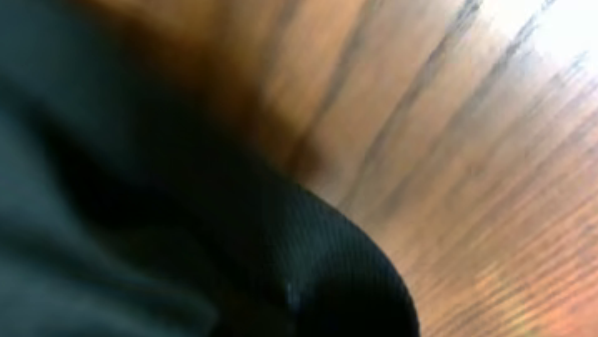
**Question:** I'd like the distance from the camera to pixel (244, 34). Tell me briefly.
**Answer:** From the viewpoint of this photo, pixel (244, 34) is 79 mm away.

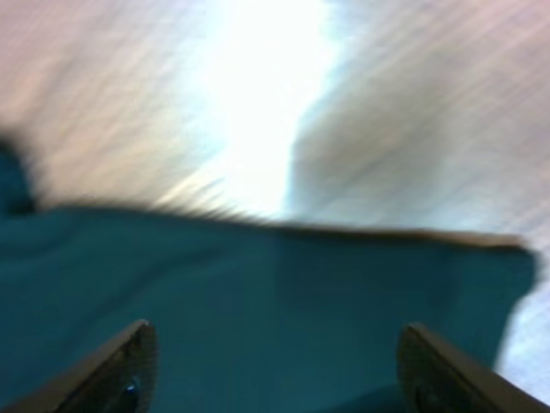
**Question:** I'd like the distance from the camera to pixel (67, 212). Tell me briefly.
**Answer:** From the viewpoint of this photo, pixel (67, 212) is 299 mm away.

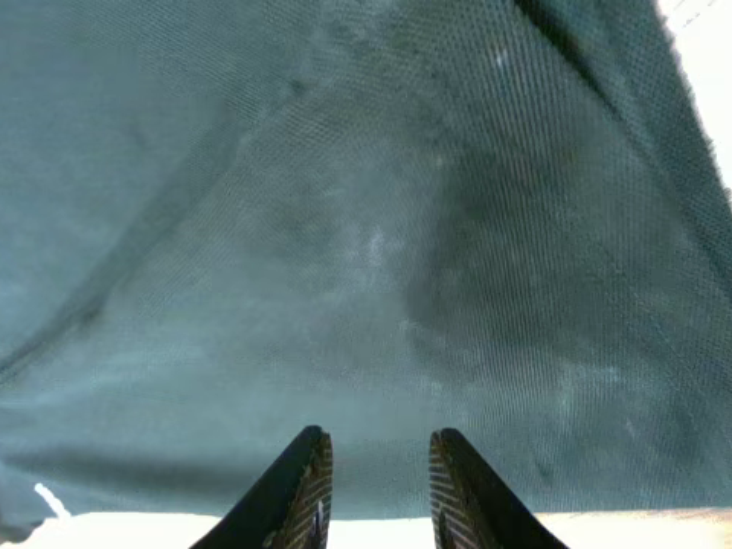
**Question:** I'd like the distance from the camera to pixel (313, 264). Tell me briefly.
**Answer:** From the viewpoint of this photo, pixel (313, 264) is 133 mm away.

